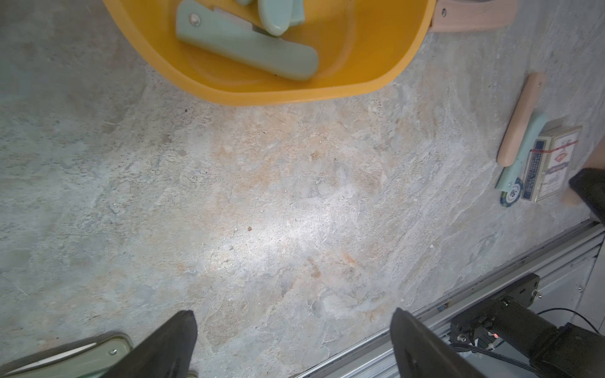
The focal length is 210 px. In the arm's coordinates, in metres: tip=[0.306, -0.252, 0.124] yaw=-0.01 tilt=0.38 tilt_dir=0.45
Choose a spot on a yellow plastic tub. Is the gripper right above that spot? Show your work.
Yellow plastic tub: at (366, 36)
Going straight down, the gripper lands at: (254, 220)
Offset right in the picture ≈ 0.087 m
Offset up in the picture ≈ 0.136 m
Picture right, in the arm's axes = (cos(yaw), sin(yaw)) = (cos(-0.01), sin(-0.01)) = (1.000, -0.010)
Picture up, in the arm's axes = (-sin(yaw), cos(yaw)) = (0.010, 1.000)
Move = offset right · picture right + offset up · picture up = 0.087 · (1.000, -0.010) + 0.136 · (0.010, 1.000) = (0.088, 0.135) m
Goal = tip + move = (0.306, -0.252) + (0.088, 0.135) = (0.394, -0.117) m
Length of the move = √(0.088² + 0.135²) = 0.161 m
Lined up (within 0.02 m)? 0.161 ≥ 0.02, so no
